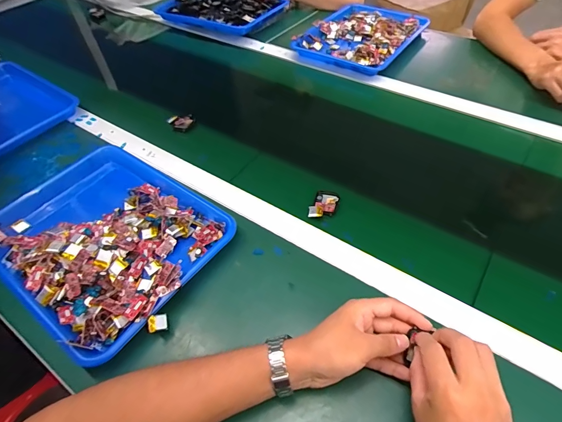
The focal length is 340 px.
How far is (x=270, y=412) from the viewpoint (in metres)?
0.364

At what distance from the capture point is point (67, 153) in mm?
669

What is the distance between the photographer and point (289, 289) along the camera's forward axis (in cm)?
45.9

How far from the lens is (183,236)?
50.8 cm

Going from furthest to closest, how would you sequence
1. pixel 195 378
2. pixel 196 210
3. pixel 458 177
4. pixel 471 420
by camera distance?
1. pixel 458 177
2. pixel 196 210
3. pixel 195 378
4. pixel 471 420

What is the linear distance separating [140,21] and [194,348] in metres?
1.073

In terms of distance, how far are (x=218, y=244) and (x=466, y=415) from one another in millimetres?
336

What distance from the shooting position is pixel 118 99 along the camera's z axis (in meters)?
1.363

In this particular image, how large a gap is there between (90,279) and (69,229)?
4.26 inches

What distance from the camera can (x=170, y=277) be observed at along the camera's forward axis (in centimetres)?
44.2

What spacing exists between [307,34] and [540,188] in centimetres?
78.4

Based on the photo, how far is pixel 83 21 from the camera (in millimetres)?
1245

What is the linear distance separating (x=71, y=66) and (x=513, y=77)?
46.31 inches

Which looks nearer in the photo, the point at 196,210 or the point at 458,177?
the point at 196,210

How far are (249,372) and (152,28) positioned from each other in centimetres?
121.3

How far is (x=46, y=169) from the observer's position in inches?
25.31

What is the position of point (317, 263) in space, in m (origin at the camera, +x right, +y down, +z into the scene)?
(0.053, 0.073, 0.477)

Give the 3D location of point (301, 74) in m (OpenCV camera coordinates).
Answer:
(0.077, -0.488, 1.226)

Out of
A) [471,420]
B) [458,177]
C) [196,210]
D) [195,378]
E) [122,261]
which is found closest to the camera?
[471,420]

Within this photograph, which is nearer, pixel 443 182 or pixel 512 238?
pixel 512 238

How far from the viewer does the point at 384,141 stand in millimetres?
1234

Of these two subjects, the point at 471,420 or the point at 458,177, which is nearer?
the point at 471,420

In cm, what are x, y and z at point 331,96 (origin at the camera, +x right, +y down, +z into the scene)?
(19.2, -42.6, 126.6)
